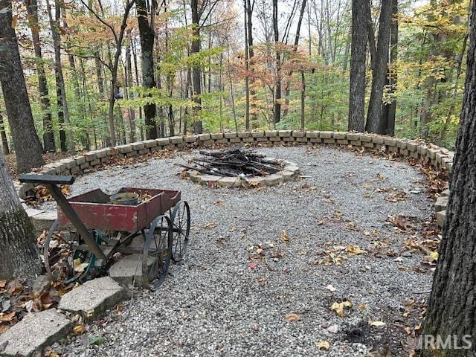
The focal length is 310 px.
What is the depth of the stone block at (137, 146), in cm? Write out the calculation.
Edge pixels: (131, 147), (143, 144)
Physical size ≈ 27.8 cm
Apparent size = sqrt((143 - 131)^2 + (147 - 144)^2) = 12 px
Distance from the camera = focal length * physical size / apparent size = 310 * 27.8 / 12 = 718.2 cm
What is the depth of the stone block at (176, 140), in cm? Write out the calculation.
Edge pixels: (169, 140), (183, 139)
Physical size ≈ 31.6 cm
Apparent size = sqrt((183 - 169)^2 + (140 - 139)^2) = 14 px
Distance from the camera = focal length * physical size / apparent size = 310 * 31.6 / 14 = 699.7 cm
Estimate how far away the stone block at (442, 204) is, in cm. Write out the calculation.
Edge pixels: (441, 196), (441, 210)
Physical size ≈ 15.4 cm
Apparent size = 210 - 196 = 14 px
Distance from the camera = focal length * physical size / apparent size = 310 * 15.4 / 14 = 341.0 cm
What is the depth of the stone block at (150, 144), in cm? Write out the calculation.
Edge pixels: (143, 144), (157, 142)
Physical size ≈ 30.0 cm
Apparent size = sqrt((157 - 143)^2 + (144 - 142)^2) = 14 px
Distance from the camera = focal length * physical size / apparent size = 310 * 30.0 / 14 = 664.3 cm
